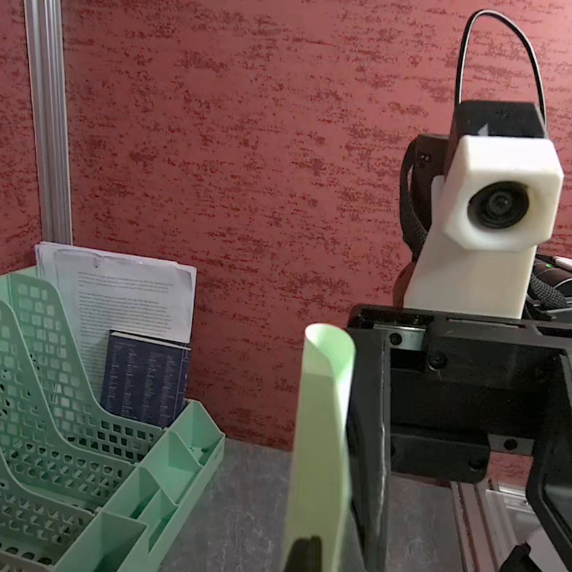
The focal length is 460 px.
### After a top-bottom mirror of this image, would the dark blue booklet sit in the left or right half?
1) right
2) left
2

### Was the camera aimed too far right to have the dark blue booklet centred?
1) yes
2) no
1

